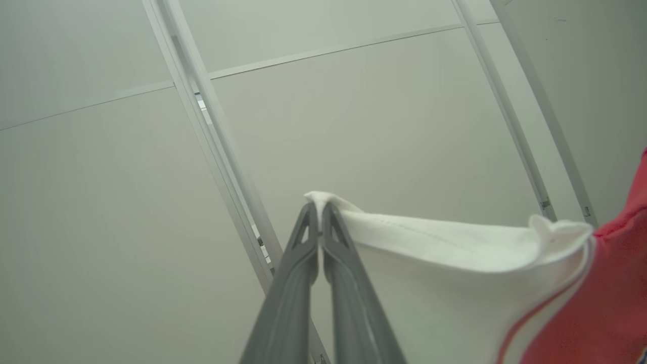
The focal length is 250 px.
**What's the depth of the point at (204, 260) in this frame?
(A) 0.890 m (B) 0.529 m**
B

**What's the depth of the point at (468, 43) in this frame?
(A) 2.592 m (B) 4.833 m (C) 0.745 m (D) 1.390 m**
C

**What's the depth of the point at (540, 125) in this frame?
(A) 1.653 m (B) 0.782 m**
B

**What's the depth of the point at (314, 21) in this frame?
(A) 2.496 m (B) 1.277 m (C) 0.653 m (D) 0.334 m**
C

**What's the depth of the point at (145, 96) in this frame?
(A) 0.552 m (B) 2.017 m (C) 1.309 m (D) 0.850 m**
A

**What's the depth of the point at (338, 167) in this frame?
(A) 3.441 m (B) 0.614 m (C) 1.937 m (D) 1.090 m**
B

**From the camera, how far is the point at (260, 112)?
(A) 1.234 m (B) 0.589 m (C) 0.281 m**
B

